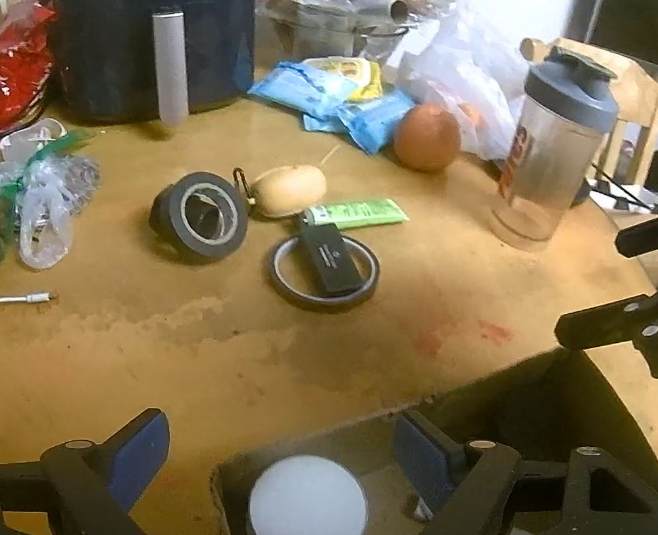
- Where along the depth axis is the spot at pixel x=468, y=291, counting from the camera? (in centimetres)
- 41.7 centimetres.
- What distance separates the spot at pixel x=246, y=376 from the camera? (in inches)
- 12.6 inches.
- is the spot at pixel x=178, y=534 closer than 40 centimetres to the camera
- Yes.
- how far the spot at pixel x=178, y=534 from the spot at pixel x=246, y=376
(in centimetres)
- 11.7 centimetres.
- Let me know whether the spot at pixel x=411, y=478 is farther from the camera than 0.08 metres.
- Yes.
